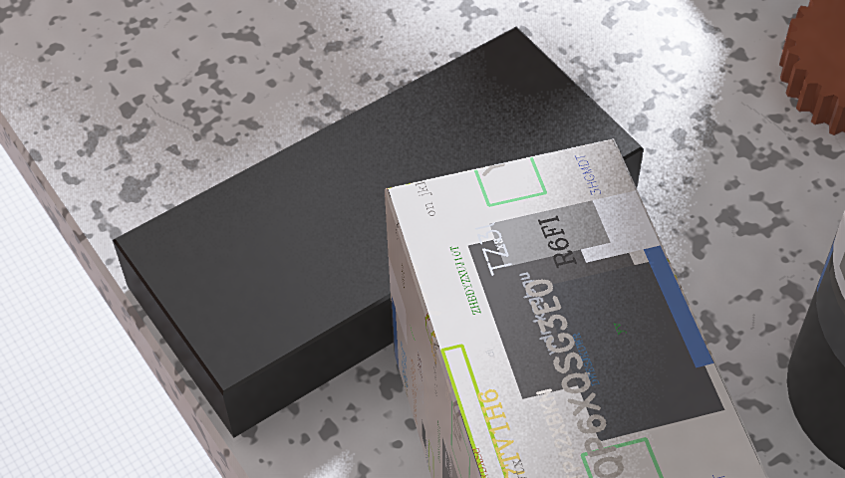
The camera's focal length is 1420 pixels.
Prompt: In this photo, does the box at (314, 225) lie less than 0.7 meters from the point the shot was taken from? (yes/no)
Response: Yes

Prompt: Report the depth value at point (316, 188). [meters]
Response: 0.411 meters

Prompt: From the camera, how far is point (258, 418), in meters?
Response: 0.392 meters

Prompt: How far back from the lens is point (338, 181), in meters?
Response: 0.412 meters

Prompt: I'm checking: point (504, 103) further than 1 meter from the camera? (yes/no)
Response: No

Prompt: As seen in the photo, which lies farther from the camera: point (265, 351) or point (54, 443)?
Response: Point (54, 443)

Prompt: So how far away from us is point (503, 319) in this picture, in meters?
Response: 0.321 meters

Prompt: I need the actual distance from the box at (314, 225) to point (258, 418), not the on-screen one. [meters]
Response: 0.056 meters

